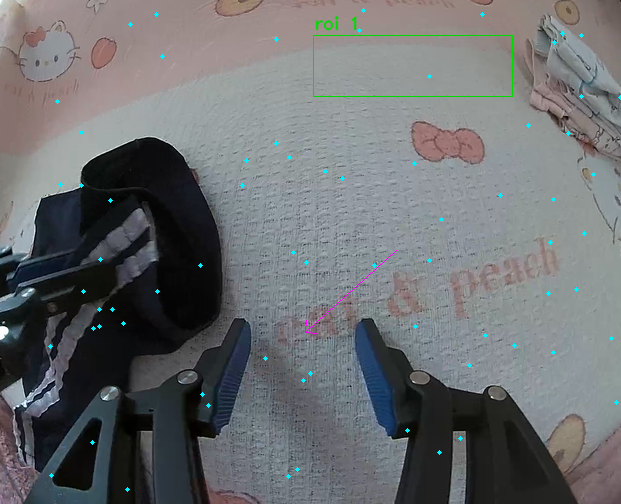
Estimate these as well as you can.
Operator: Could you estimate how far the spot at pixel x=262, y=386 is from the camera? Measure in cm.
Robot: Close to 12.2 cm.
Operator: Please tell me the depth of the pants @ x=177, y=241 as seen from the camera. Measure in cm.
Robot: The pants @ x=177, y=241 sit about 13.5 cm away.
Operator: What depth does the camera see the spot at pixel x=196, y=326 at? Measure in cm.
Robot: The spot at pixel x=196, y=326 sits about 12.8 cm away.
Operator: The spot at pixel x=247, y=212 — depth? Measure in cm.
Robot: The camera is 15.5 cm from the spot at pixel x=247, y=212.
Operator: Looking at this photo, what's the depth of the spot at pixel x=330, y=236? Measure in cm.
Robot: It's 14.4 cm away.
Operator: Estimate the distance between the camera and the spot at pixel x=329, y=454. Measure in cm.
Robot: It's 10.6 cm away.
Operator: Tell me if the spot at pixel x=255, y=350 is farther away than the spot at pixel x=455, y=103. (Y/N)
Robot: N
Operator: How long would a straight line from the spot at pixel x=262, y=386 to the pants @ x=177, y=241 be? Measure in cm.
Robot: I'd say 8.8 cm.
